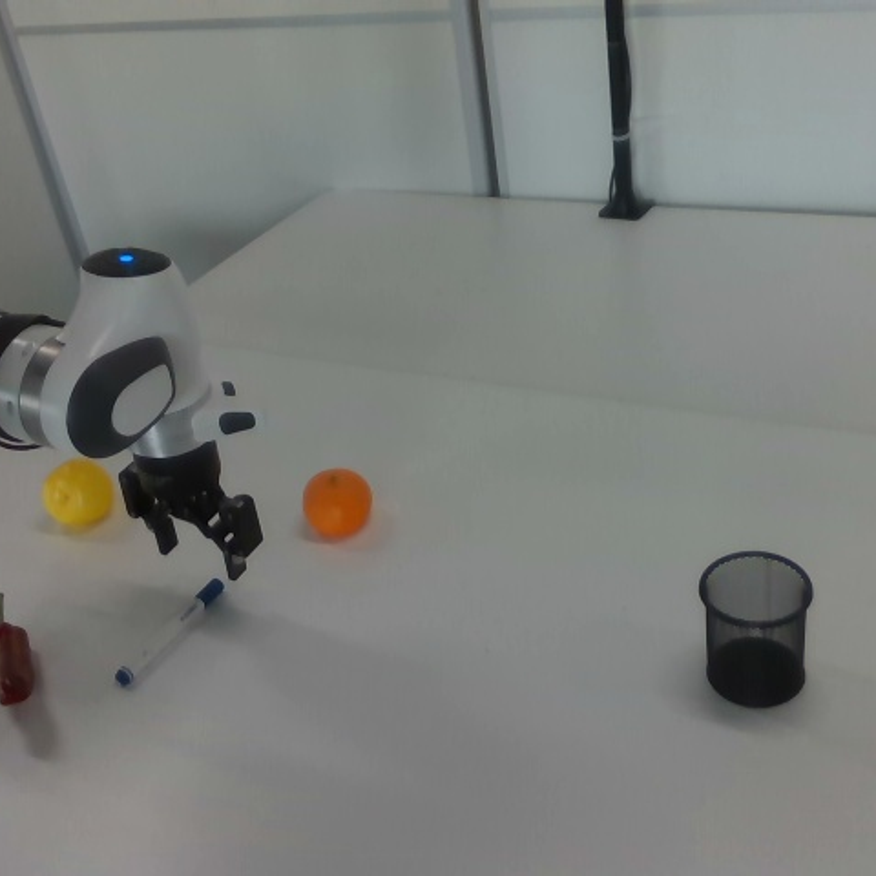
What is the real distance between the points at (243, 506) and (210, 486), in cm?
3.6
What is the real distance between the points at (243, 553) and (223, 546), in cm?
2.4
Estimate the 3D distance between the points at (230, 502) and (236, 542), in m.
0.043
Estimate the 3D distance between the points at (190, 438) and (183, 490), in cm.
6.0
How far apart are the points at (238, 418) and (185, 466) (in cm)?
6.6
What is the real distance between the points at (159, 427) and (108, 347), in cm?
11.8
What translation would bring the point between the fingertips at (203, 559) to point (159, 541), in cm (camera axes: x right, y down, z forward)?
-4.3, -1.9, -0.4
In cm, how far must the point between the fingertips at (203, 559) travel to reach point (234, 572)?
4.8
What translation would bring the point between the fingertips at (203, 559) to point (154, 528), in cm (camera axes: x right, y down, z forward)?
-4.6, -3.3, -1.3
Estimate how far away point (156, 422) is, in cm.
96.0
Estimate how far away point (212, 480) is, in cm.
103.9
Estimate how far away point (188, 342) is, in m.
0.942
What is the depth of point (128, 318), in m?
0.882
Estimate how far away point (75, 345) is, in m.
0.859
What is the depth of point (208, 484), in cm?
103.6
